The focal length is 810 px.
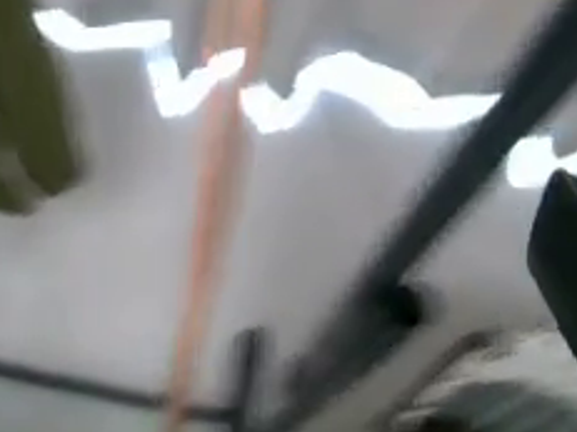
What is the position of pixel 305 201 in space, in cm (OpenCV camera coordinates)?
(2.2, -2.2, 121.2)

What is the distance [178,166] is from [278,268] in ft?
0.697

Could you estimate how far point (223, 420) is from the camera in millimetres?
1065

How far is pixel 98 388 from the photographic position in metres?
1.051

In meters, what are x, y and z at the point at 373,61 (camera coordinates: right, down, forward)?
(0.121, -0.230, 1.233)

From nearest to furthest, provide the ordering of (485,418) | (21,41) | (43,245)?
(21,41) < (485,418) < (43,245)

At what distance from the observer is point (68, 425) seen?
1026mm

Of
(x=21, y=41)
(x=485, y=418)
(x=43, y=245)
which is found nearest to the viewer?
(x=21, y=41)

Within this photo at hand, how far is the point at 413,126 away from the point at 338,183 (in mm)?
157

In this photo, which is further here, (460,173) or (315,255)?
(315,255)

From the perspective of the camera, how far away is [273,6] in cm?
108.4

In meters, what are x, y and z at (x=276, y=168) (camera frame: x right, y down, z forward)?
(-0.023, -0.071, 1.225)

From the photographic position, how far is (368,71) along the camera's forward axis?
1246mm

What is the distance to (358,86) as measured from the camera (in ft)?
4.159

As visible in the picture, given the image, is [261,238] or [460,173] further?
[261,238]

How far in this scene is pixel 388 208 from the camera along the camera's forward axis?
123.1 centimetres

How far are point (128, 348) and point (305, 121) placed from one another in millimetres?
442

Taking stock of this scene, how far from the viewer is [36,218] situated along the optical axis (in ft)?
3.694

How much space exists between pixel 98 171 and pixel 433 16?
0.516 m

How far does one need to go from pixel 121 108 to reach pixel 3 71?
674 mm

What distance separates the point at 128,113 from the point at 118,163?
86 mm

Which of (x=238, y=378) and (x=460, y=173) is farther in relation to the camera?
(x=238, y=378)

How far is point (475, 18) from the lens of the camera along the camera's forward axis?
1.129 metres
